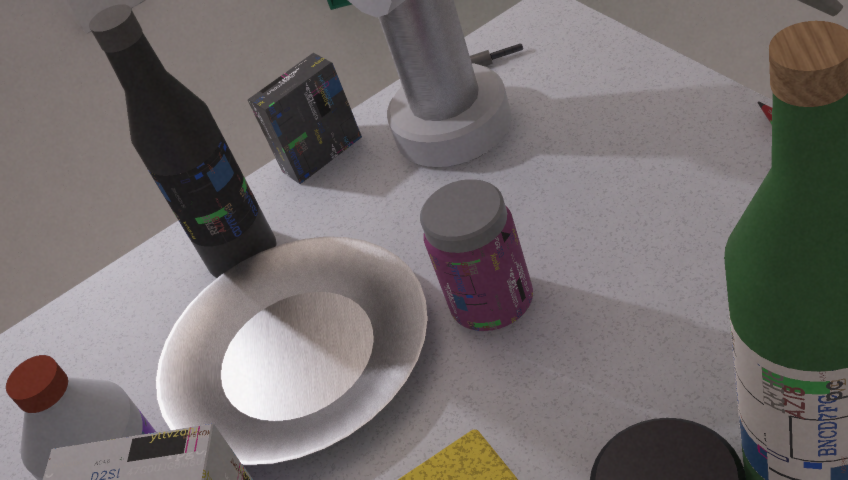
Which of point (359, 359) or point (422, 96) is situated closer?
point (359, 359)

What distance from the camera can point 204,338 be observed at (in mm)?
784

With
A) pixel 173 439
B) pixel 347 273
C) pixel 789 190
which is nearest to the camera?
pixel 789 190

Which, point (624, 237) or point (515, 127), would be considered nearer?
point (624, 237)

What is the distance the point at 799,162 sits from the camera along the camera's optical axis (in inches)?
16.30

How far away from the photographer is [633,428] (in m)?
0.61

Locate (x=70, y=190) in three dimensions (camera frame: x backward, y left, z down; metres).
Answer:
(-2.176, 0.729, -0.102)

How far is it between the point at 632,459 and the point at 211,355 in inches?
12.99

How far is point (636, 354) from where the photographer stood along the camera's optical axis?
68.6cm

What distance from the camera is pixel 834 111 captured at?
15.56 inches

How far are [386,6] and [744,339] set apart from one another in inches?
15.05

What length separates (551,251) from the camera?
0.77 m

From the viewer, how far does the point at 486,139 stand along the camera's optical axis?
33.47 inches

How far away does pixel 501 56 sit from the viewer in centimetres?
94.0

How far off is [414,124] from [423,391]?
0.24m

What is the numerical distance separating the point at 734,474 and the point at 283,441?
28.9 centimetres

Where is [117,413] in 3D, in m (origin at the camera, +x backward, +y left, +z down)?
(-0.603, 0.175, 0.099)
